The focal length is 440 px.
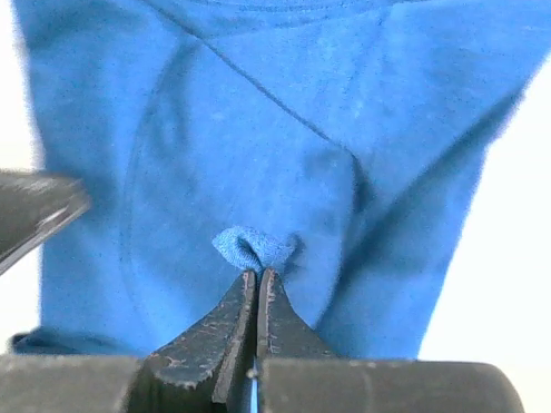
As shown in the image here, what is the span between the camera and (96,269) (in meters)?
0.232

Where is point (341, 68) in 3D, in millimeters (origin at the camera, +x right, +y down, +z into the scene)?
(28, -59, 190)

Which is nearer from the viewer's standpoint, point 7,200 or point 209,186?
point 7,200

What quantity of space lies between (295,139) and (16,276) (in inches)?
7.26

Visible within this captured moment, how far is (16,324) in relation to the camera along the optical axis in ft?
0.865

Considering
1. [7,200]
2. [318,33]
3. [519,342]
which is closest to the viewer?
[7,200]

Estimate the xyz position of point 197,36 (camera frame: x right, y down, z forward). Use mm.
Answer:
(-35, -76, 198)

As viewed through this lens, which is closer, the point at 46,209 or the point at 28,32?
the point at 46,209

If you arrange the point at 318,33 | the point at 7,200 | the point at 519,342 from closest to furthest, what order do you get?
1. the point at 7,200
2. the point at 318,33
3. the point at 519,342

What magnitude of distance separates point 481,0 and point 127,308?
0.213m

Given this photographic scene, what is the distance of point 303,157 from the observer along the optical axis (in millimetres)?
200

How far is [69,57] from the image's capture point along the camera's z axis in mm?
202

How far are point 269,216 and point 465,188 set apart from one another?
88 mm

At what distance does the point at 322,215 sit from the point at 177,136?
0.258ft

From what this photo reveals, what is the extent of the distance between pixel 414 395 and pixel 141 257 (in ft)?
0.671

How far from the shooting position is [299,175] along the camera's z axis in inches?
7.91

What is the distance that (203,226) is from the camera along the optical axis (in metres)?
0.214

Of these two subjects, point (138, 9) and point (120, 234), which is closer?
point (138, 9)

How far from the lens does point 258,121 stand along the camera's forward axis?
0.203 m

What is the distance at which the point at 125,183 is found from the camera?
0.712ft

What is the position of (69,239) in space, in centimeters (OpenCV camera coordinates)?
(-10.9, 1.8, 23.0)

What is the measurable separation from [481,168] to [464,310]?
0.070 meters

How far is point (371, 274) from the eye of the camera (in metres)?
0.205
